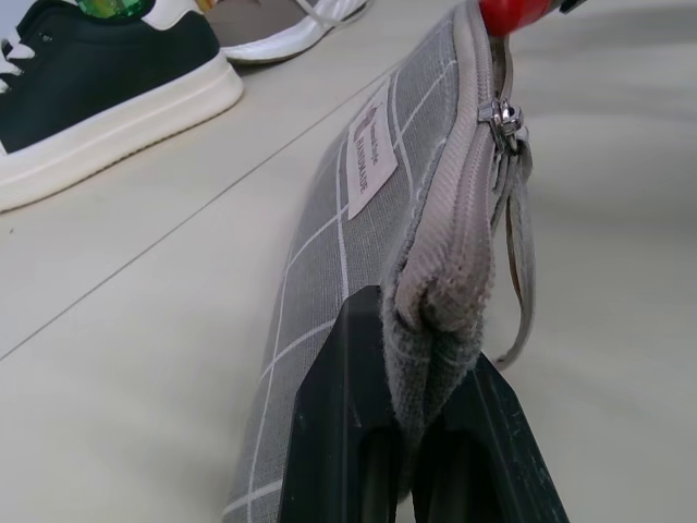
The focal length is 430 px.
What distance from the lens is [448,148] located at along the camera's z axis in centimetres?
8.0

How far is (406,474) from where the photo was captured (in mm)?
66

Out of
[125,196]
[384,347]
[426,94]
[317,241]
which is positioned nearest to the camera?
[384,347]

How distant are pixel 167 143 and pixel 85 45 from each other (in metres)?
0.085

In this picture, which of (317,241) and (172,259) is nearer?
(317,241)

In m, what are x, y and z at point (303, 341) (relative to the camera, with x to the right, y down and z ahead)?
(-0.013, 0.022, 0.123)

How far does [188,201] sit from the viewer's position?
27.3 cm

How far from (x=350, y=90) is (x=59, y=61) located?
0.693 ft

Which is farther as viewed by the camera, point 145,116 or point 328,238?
point 145,116

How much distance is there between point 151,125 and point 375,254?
303mm

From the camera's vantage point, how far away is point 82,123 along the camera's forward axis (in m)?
0.319

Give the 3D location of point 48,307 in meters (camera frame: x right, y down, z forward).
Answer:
(-0.155, 0.023, 0.221)

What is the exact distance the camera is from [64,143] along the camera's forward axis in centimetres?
31.6

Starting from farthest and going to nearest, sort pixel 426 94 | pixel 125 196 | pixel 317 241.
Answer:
pixel 125 196 → pixel 317 241 → pixel 426 94

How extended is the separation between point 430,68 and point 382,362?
0.092 metres

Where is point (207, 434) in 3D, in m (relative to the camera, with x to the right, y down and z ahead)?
(-0.048, 0.059, 0.148)

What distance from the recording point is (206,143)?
13.24 inches

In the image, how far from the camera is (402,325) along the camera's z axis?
6.1cm

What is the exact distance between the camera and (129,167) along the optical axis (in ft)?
1.100

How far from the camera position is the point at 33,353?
0.651 ft

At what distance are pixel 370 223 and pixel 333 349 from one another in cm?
6.0

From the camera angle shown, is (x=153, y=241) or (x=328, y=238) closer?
(x=328, y=238)

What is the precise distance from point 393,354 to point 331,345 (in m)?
0.012
